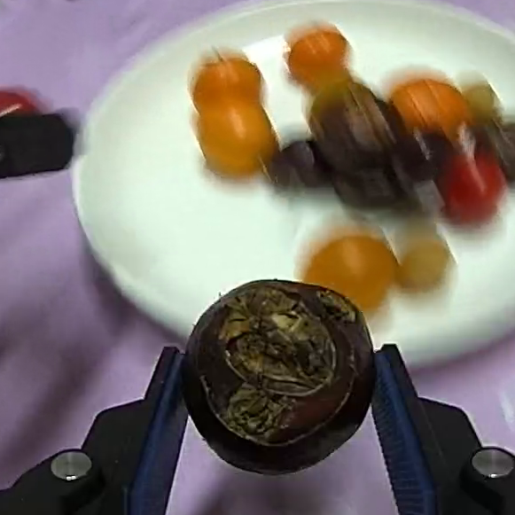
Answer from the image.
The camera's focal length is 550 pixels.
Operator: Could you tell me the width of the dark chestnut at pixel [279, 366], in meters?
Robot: About 0.039m
